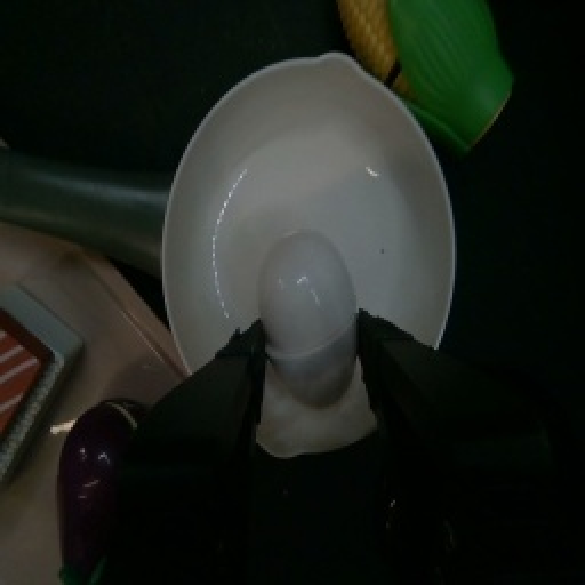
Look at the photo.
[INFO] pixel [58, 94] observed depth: 20 cm
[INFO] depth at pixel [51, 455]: 22 cm
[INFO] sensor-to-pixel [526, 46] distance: 20 cm
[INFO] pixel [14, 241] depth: 21 cm
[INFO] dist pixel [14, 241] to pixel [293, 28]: 19 cm
